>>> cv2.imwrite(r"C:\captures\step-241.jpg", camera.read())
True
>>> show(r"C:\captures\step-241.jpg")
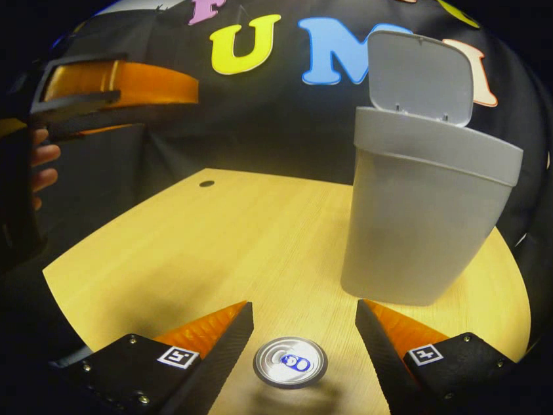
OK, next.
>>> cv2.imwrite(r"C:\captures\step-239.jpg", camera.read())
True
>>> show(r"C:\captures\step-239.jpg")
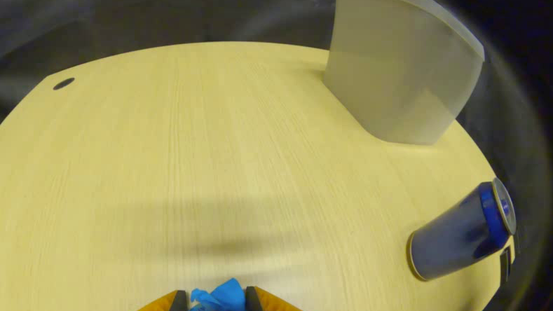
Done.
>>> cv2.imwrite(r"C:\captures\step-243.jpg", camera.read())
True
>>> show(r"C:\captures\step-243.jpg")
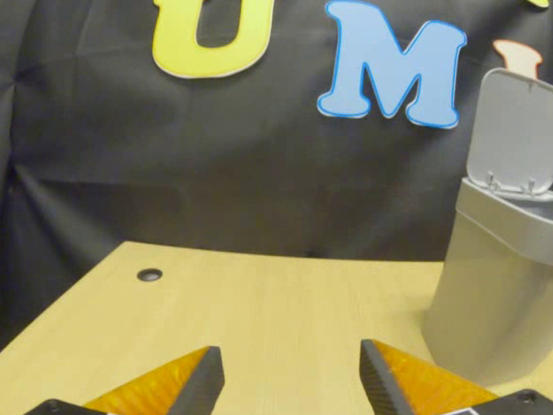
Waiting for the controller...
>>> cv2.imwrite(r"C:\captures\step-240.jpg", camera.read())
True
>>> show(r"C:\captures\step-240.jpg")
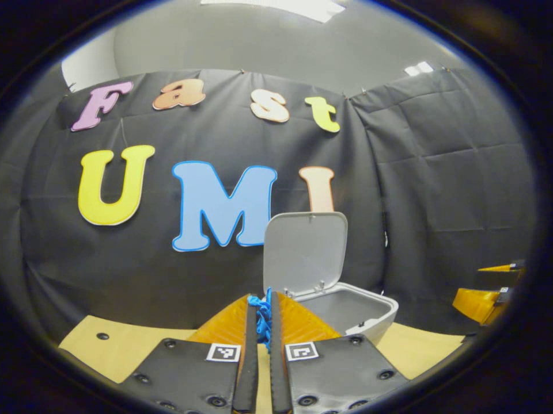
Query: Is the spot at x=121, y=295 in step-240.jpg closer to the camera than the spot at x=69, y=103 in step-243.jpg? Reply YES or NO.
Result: YES.
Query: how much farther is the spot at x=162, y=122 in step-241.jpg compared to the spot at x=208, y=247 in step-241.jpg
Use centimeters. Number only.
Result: 30.9
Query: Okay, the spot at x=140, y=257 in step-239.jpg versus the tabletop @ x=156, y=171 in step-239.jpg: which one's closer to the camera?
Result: spot at x=140, y=257 in step-239.jpg
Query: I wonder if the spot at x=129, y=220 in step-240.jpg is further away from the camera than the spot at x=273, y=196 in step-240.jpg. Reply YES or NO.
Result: NO.
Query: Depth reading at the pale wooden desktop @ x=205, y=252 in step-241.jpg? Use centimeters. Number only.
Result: 39.7
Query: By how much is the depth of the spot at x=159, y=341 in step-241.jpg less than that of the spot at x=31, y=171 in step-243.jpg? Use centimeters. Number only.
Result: 59.6
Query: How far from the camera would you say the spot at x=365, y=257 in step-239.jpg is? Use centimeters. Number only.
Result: 17.1
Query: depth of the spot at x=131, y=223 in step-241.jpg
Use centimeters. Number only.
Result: 51.5
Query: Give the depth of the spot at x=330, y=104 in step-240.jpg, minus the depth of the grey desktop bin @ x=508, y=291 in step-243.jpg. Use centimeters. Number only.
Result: 64.2
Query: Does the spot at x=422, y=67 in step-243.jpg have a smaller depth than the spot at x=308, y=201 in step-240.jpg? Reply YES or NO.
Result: YES.
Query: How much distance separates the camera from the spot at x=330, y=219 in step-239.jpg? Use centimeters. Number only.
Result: 19.1
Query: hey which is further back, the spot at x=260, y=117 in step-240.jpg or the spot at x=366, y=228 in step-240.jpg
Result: spot at x=366, y=228 in step-240.jpg
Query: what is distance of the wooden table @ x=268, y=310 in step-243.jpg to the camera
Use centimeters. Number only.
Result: 50.0
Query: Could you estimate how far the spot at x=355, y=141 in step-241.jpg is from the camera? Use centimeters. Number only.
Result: 18.9
